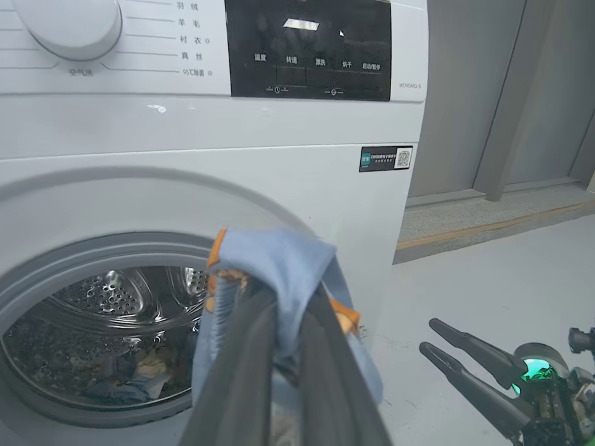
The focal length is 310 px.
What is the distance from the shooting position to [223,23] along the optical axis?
232 millimetres

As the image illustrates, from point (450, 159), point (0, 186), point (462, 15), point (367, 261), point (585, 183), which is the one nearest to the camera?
point (0, 186)

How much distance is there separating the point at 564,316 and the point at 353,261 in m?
1.32

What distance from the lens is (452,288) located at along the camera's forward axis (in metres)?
1.33

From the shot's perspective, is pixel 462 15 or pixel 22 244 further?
pixel 462 15

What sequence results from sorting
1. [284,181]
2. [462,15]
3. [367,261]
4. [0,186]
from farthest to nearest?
1. [462,15]
2. [367,261]
3. [284,181]
4. [0,186]

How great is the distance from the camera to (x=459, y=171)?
1862 mm

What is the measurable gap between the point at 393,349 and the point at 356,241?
0.83 m

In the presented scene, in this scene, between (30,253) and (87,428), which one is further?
(87,428)

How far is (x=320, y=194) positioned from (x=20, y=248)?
0.25m

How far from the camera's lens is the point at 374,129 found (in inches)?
12.18

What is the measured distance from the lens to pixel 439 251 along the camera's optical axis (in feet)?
5.26

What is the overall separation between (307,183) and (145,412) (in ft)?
1.44

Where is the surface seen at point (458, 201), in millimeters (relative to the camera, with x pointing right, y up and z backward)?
(1043, 138, -1969)

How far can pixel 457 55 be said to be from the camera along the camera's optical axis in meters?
1.45

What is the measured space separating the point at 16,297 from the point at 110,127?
160 mm

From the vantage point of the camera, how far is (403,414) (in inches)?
32.60

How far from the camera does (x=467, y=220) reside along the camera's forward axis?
1.72 m

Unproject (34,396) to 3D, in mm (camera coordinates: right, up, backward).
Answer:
(-321, -213, -356)

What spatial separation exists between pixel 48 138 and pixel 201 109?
10.4 cm

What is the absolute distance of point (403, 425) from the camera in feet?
2.63

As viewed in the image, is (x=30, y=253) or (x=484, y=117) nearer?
(x=30, y=253)

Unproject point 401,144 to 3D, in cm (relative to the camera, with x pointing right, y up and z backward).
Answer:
(11.2, 8.5, -32.6)
